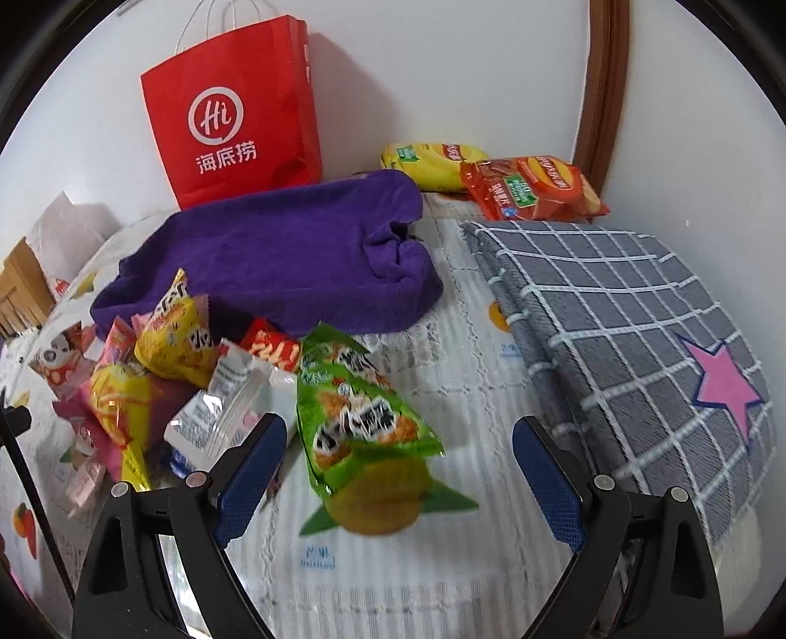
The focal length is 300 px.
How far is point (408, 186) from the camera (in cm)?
28.4
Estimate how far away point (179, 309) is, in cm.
14.6
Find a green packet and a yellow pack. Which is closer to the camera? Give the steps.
Green packet: pixel (353, 420), depth: about 12.6 cm
Yellow pack: pixel (432, 165), depth: about 35.3 cm
Compare the depths: 12.6 < 35.3
Closer to the camera: green packet
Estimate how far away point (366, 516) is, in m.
0.126
